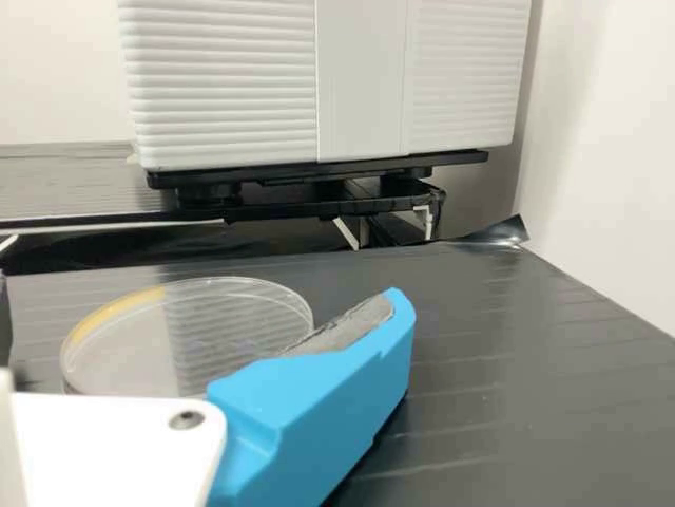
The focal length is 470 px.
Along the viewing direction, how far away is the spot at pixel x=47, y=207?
410 mm.
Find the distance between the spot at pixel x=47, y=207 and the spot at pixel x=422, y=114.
324 mm.
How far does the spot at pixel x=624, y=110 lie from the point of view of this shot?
333 mm.
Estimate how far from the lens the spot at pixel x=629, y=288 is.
348 mm.
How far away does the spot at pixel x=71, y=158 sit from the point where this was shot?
667 mm.
